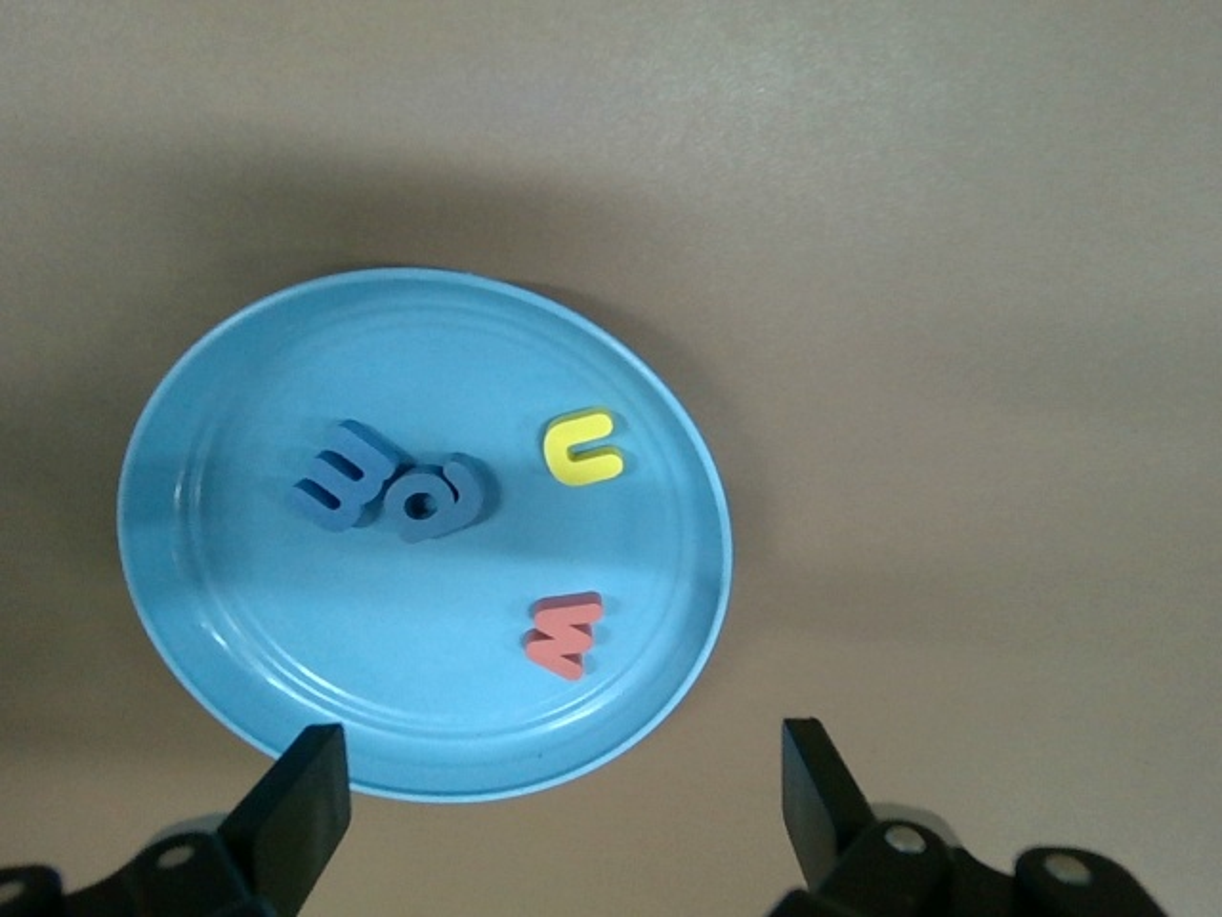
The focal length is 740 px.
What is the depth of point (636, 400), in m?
0.238
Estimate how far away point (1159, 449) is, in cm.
26.1
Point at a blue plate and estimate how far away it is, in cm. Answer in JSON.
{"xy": [291, 621], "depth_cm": 27.1}
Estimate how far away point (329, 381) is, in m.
0.238
